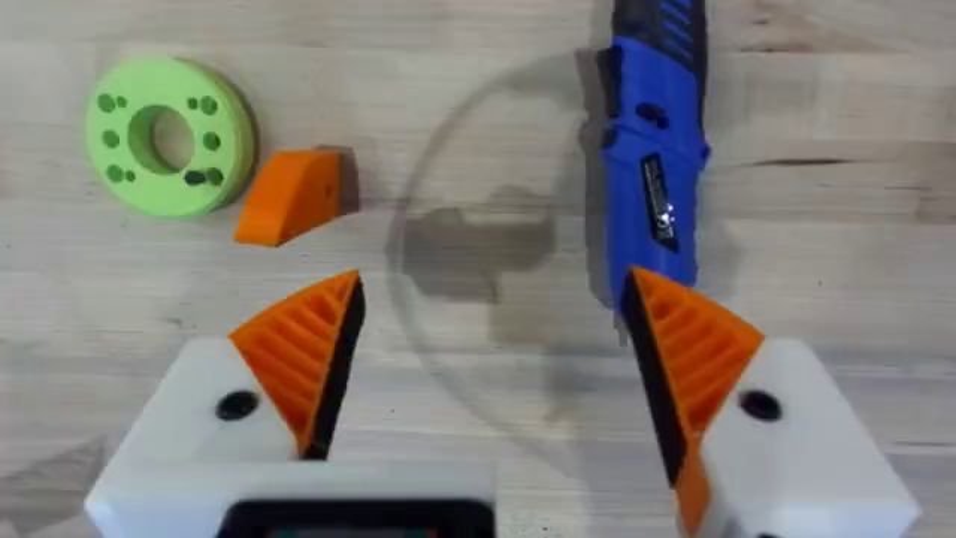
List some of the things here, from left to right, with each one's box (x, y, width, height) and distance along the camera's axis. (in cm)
- green plastic ring: [87, 58, 168, 159]; 29.9 cm
- orange plastic block: [235, 151, 107, 96]; 25.6 cm
- blue power tool: [602, 0, 108, 305]; 27.1 cm

